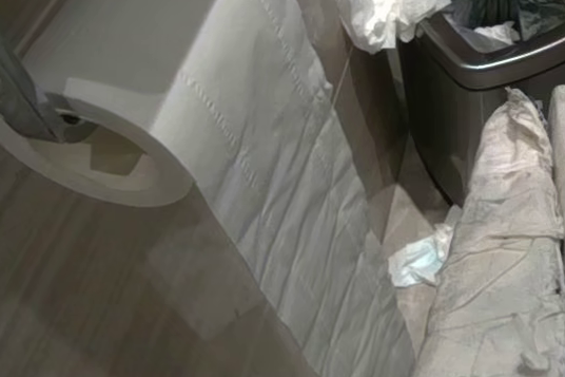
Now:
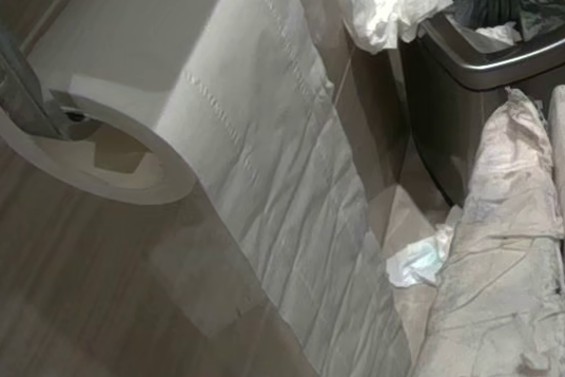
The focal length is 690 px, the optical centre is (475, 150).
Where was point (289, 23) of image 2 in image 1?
[286, 24]
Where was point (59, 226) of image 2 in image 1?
[56, 228]
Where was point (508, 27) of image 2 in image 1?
[507, 27]
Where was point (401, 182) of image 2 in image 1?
[399, 182]
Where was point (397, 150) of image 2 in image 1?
[396, 150]
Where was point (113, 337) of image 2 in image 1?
[111, 338]
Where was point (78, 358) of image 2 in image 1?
[76, 360]
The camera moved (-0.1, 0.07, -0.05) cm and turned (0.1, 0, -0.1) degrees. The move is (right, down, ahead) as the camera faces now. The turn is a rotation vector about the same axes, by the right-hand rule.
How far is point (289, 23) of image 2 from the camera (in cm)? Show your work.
Same point in image 1: (286, 24)
Lens distortion: small
With the camera's turn undone = (286, 24) rotated by (-0.1, 0, 0.1) degrees = (286, 25)
Disparity in x = 286 − 289 = -3 px, too small to triangulate
Estimated depth ≈ 27.6 cm
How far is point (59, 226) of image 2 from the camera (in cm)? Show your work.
Same point in image 1: (56, 228)
Lens distortion: small
With the camera's turn undone = (56, 228) rotated by (-0.1, 0, 0.1) degrees = (56, 228)
Disparity in x = 56 − 59 = -3 px, too small to triangulate
Estimated depth ≈ 29.7 cm
